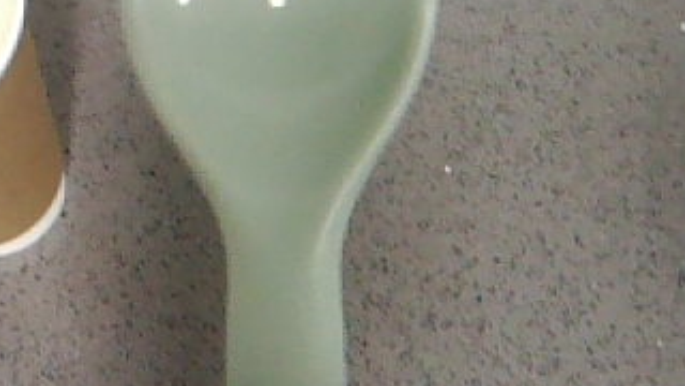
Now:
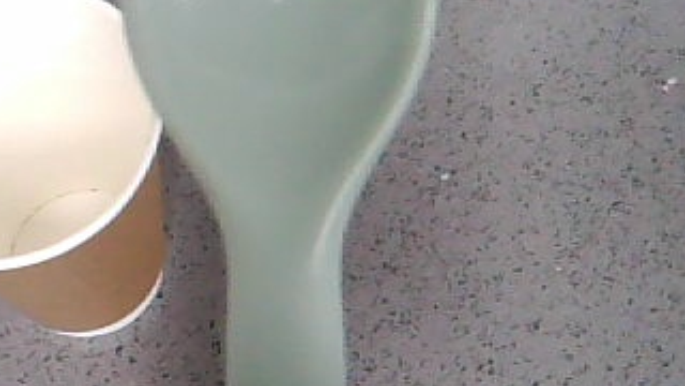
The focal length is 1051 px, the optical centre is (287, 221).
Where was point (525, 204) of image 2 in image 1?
[414, 110]
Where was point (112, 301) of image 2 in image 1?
[6, 210]
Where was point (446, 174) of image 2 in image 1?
hidden
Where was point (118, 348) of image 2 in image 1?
[24, 267]
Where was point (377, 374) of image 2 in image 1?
hidden
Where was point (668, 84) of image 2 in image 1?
out of view
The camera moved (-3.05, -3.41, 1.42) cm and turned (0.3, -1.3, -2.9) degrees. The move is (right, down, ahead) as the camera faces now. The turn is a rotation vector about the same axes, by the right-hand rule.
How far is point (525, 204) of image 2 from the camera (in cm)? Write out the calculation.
In image 1: (414, 110)
Lens distortion: small
Corrected for the turn = (414, 110) rotated by (-0.3, 1.3, 2.9) degrees = (444, 122)
Parallax in y = 122 − 204 = -82 px
Pixels from centre = 122 − 221 = -99 px
Depth = (focal length × move down − pixels from centre × move ahead) ÷ parallax = (1051 × (-3.41) − (-99) × 1.42) ÷ (-82) = (-3583.91 − (-140.58)) ÷ (-82) = -3443.33 ÷ (-82) = 42.0 cm
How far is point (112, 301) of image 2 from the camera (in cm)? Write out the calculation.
In image 1: (6, 210)
Lens distortion: small
Corrected for the turn = (6, 210) rotated by (-0.3, 1.3, 2.9) degrees = (32, 202)
Parallax in y = 202 − 301 = -99 px
Pixels from centre = 202 − 221 = -19 px
Depth = (focal length × move down − pixels from centre × move ahead) ÷ parallax = (1051 × (-3.41) − (-19) × 1.42) ÷ (-99) = (-3583.91 − (-26.98)) ÷ (-99) = -3556.93 ÷ (-99) = 35.9 cm
